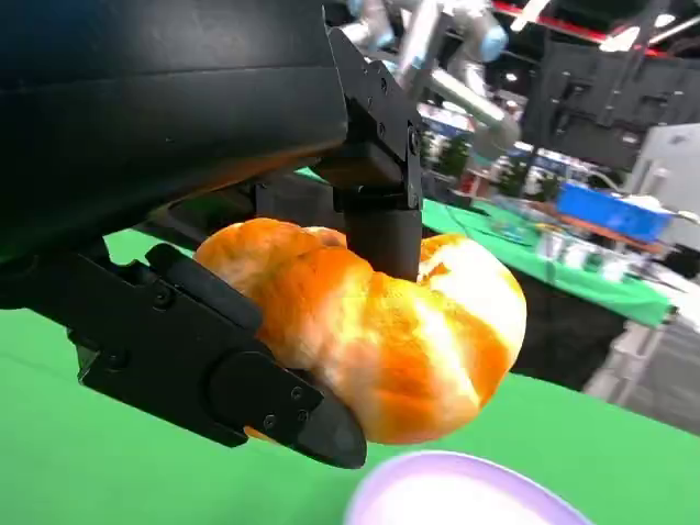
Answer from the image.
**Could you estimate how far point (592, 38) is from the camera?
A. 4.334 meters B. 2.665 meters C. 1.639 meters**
A.

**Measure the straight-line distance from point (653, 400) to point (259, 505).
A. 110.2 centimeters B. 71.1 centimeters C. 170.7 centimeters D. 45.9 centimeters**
A.

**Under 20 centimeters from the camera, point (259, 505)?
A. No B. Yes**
A.

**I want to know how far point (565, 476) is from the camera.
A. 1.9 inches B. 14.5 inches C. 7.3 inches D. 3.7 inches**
B.

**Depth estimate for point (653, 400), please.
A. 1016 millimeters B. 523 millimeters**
A.

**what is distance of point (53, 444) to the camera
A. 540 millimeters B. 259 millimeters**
B.

